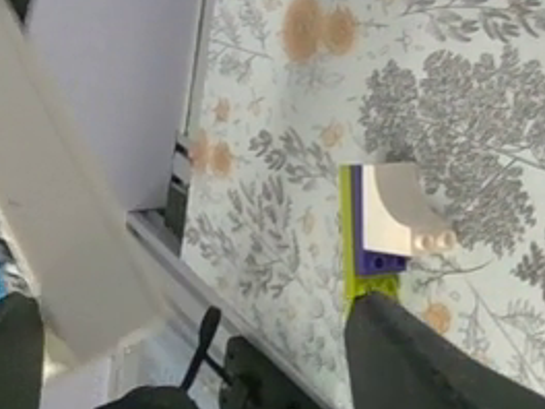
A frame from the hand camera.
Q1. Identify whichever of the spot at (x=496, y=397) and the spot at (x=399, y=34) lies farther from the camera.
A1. the spot at (x=399, y=34)

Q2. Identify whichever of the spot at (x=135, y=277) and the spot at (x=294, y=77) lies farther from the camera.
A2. the spot at (x=294, y=77)

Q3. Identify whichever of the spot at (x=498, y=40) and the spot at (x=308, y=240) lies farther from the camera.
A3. the spot at (x=308, y=240)

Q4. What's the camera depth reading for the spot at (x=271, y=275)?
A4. 65.3 cm

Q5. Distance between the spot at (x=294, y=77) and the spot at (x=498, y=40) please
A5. 18.1 cm

